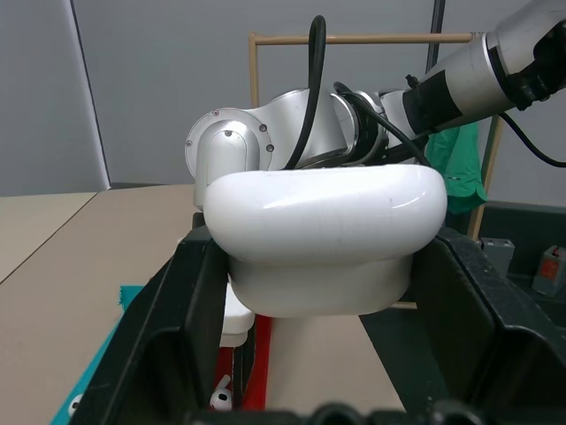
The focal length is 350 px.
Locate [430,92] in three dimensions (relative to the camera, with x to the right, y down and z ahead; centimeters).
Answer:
(12.6, -10.3, 29.5)

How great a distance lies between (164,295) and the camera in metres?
0.066

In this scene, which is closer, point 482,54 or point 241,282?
point 241,282

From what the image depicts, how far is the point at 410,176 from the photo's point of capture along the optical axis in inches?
2.96

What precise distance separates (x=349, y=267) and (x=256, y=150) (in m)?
0.165

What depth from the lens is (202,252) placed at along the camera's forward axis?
7.6cm

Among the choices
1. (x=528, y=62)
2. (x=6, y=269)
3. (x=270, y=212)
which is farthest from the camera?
(x=6, y=269)

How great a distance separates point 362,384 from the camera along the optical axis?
264 millimetres

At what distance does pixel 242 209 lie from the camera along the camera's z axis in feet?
0.236

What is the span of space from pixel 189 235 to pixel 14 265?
474 mm

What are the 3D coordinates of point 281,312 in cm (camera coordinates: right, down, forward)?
(0.0, 2.7, 9.4)

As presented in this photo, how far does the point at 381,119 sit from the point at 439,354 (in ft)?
0.811

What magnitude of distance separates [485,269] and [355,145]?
0.236 metres

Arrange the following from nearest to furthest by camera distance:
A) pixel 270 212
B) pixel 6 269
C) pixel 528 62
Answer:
pixel 270 212 < pixel 528 62 < pixel 6 269

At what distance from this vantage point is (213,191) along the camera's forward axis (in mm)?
77

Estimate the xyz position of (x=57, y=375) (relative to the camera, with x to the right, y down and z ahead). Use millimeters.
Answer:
(-182, 132, 275)

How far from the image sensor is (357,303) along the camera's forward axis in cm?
9.1

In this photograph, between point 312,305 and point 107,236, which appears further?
point 107,236

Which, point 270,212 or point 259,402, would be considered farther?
point 259,402

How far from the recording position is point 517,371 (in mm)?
62

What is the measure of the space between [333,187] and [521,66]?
0.255 metres

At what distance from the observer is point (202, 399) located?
0.235ft

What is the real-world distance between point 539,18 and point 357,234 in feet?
0.877
